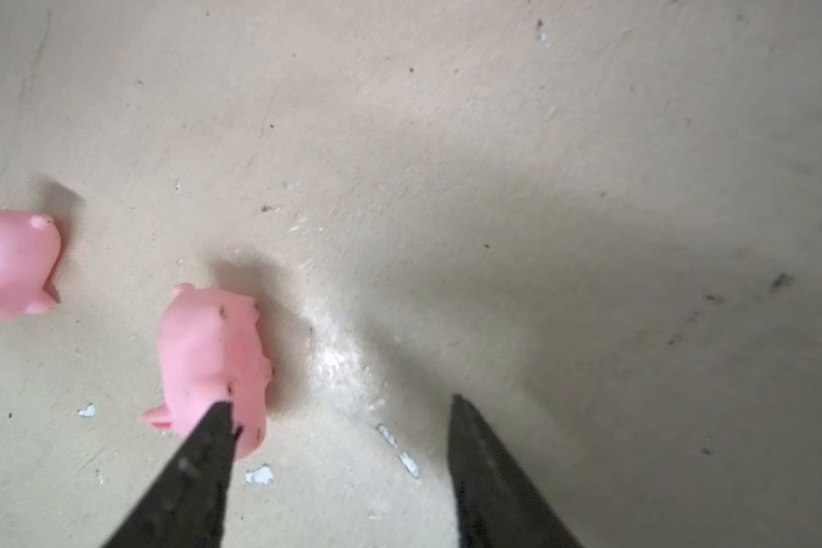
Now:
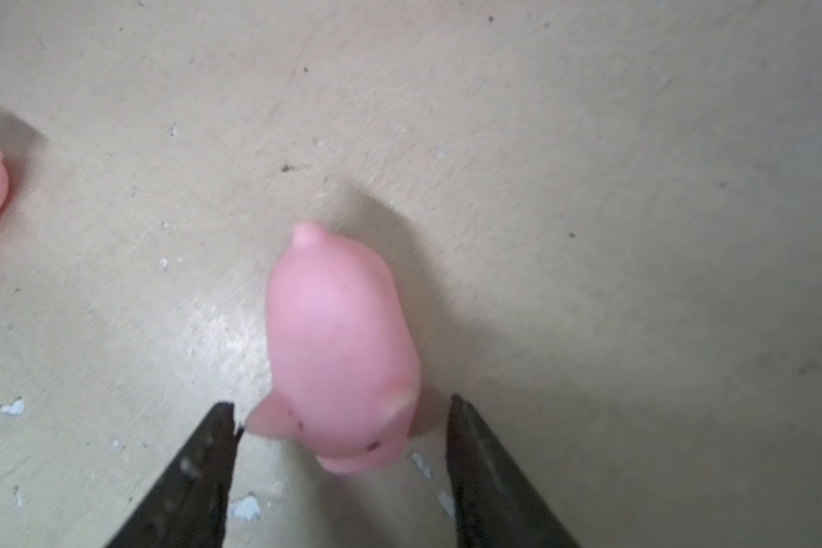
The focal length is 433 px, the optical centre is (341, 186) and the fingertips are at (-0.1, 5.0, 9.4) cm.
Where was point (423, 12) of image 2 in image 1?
[358, 69]
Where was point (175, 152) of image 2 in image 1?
[180, 203]
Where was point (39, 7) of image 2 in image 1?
[64, 91]
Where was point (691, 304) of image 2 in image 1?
[583, 295]
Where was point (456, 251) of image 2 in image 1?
[400, 266]
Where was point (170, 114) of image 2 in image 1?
[173, 172]
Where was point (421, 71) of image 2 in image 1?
[361, 119]
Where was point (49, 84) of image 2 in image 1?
[80, 155]
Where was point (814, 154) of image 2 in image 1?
[676, 163]
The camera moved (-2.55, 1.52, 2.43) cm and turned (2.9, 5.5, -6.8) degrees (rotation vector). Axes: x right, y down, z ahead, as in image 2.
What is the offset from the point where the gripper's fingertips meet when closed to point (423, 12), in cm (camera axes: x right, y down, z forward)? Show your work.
Same point in image 1: (358, 69)
Lens distortion: small
Without the rotation = (358, 69) rotated by (-2.9, -5.5, 6.8) degrees = (329, 93)
Shift in x = 329 - 423 = -94 px
Pixels from centre = 329 - 341 = -12 px
Depth = (focal length * move right - pixels from centre * move ahead) / shift = (433 * (-2.55) - (-12) * 2.43) / (-94) = (-1104.15 - (-29.16)) / (-94) = -1074.99 / (-94) = 11.4 cm
Right of the camera: about 2.2 cm
Down from the camera: about -4.3 cm
Offset = (right, down, depth) - fingertips = (2.2, -4.3, 11.4) - (-0.1, 5.0, 9.4) = (2.3, -9.3, 2.0) cm
If I closed now, would that point be between the fingertips? no
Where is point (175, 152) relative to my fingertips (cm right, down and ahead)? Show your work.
Same point in image 1: (180, 203)
Lens distortion: small, but non-square pixels can throw off triangulation
Estimated depth: about 12.9 cm
Right of the camera = (x - centre x) * depth / focal length = (175 - 341) * 12.9 / 433 = -4.9 cm
Down from the camera = (y - centre y) * depth / focal length = (152 - 186) * 12.9 / 433 = -1.0 cm
Offset = (right, down, depth) - fingertips = (-4.9, -1.0, 12.9) - (-0.1, 5.0, 9.4) = (-4.8, -6.0, 3.5) cm
If I closed now, would that point be between the fingertips? no
